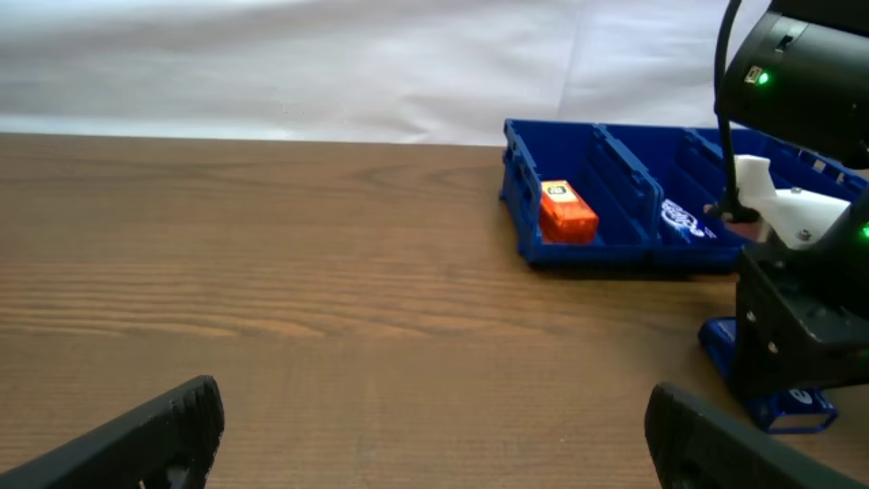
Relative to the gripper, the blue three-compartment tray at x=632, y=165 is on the right.
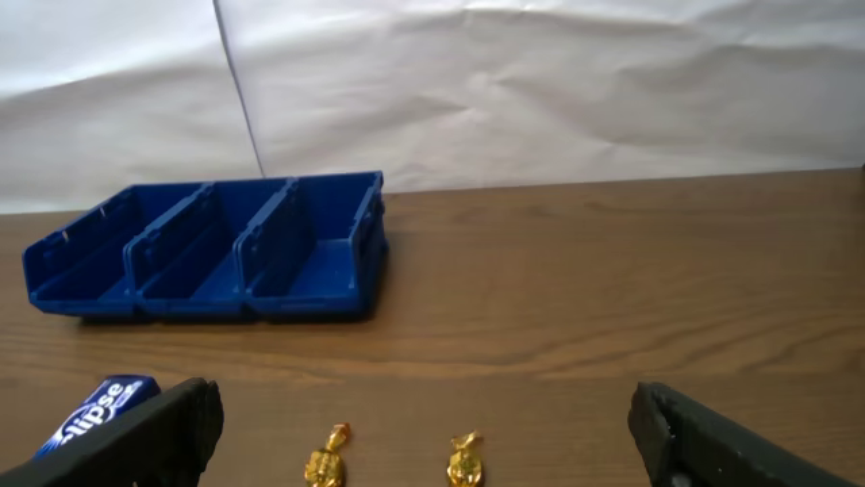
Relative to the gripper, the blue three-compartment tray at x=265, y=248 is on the left.
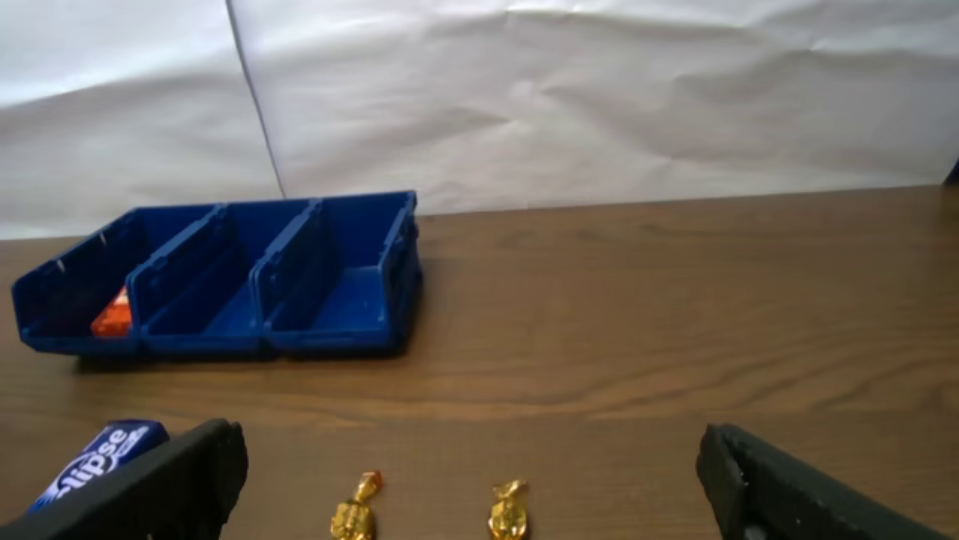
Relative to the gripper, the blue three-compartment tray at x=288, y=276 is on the left.
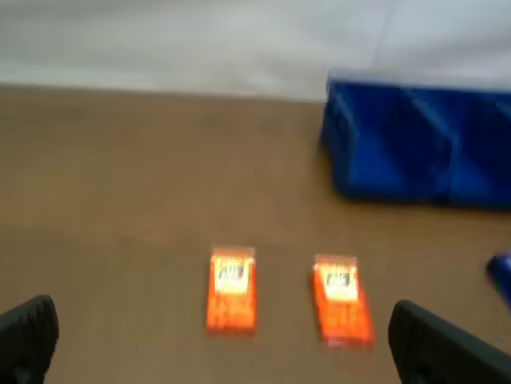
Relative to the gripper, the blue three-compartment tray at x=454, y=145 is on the right.
